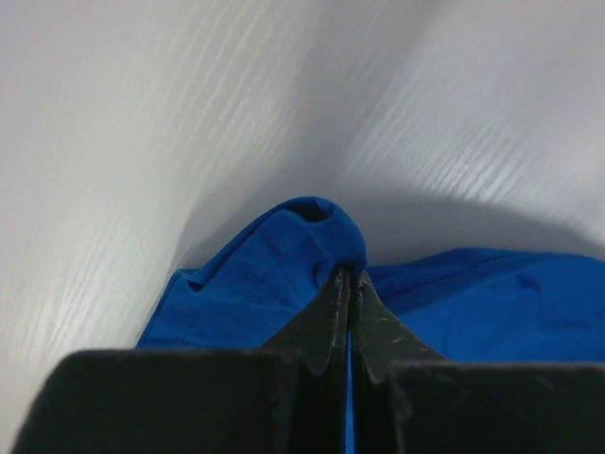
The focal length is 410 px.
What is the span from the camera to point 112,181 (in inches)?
7.86

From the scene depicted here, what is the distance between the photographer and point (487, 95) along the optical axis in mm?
158

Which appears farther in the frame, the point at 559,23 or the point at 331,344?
the point at 559,23

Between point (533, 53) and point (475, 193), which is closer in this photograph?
point (533, 53)

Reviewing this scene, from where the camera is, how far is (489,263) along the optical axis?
0.187 meters

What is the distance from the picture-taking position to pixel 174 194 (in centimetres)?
19.8

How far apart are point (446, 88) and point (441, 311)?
0.354 ft

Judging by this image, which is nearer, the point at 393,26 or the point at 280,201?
the point at 393,26

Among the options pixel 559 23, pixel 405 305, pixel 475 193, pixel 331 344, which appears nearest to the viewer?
pixel 331 344

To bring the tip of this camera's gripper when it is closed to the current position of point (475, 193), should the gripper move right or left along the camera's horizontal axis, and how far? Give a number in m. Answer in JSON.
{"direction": "right", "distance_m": 0.061}

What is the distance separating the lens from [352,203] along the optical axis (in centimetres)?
18.8

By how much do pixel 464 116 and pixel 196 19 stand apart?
11.4cm

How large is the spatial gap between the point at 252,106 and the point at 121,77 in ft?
0.181

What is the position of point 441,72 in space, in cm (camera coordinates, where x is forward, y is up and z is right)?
(15.7, 6.2, 5.6)

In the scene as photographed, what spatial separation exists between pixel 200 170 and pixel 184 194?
0.015 meters

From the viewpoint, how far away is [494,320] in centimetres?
20.0

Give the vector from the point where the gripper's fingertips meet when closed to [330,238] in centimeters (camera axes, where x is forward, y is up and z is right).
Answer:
(3.7, 1.4, -0.4)

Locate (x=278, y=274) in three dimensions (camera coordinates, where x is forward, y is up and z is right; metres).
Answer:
(0.201, -0.023, -0.011)

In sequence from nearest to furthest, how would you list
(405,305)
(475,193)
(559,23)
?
(559,23), (475,193), (405,305)

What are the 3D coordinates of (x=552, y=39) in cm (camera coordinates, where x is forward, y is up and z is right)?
(14.6, 7.2, 9.6)

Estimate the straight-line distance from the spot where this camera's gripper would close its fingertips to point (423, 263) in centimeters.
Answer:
6.3

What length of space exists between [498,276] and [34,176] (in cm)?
22.4

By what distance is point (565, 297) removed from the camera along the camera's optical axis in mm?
189

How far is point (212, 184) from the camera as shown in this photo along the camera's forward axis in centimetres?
19.4

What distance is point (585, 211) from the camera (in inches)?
6.85

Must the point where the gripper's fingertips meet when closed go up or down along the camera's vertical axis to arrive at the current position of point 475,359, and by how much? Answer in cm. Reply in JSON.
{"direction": "down", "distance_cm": 5.4}
